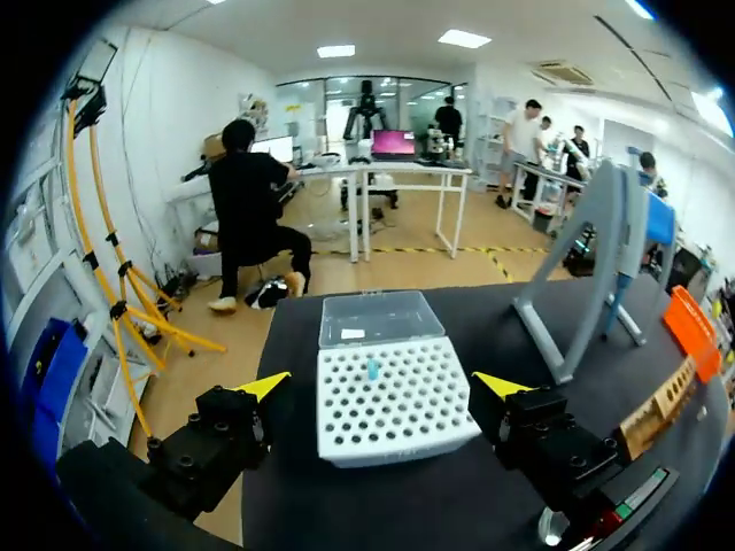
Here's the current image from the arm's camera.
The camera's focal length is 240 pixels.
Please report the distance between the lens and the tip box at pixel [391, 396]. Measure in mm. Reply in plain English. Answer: The tip box at pixel [391, 396] sits 190 mm from the camera.
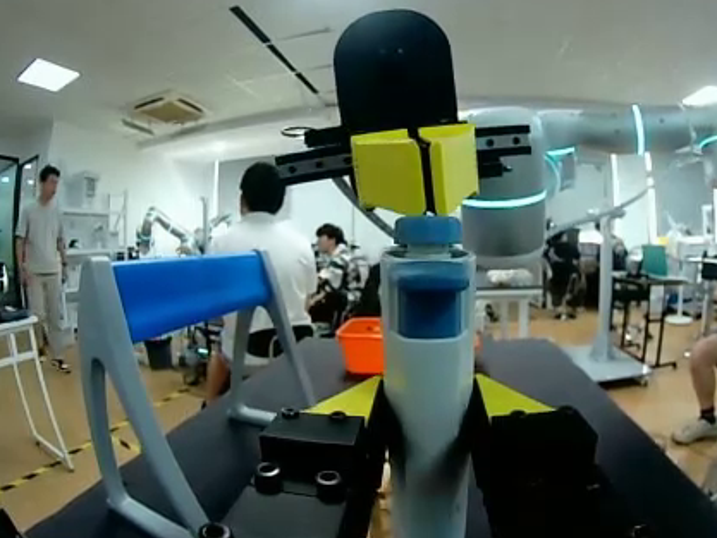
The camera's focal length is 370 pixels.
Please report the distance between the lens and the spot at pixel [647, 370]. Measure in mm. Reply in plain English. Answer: The spot at pixel [647, 370] sits 1869 mm from the camera.
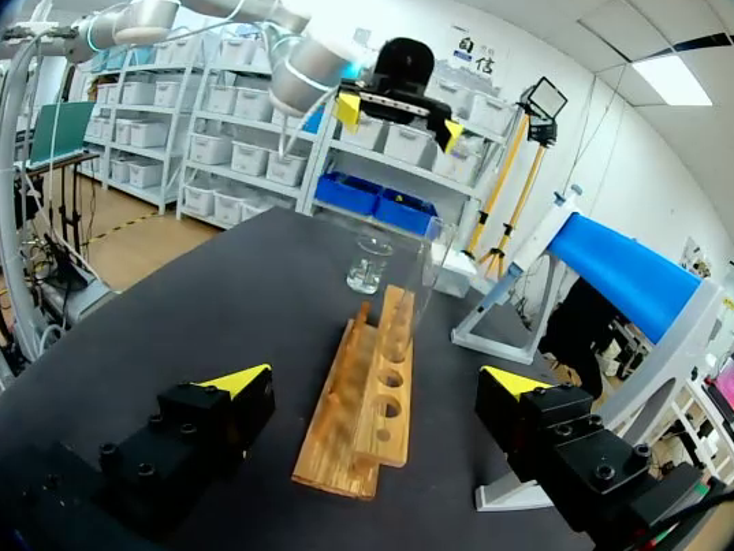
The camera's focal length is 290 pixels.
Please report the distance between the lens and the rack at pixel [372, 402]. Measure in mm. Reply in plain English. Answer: The rack at pixel [372, 402] sits 190 mm from the camera.
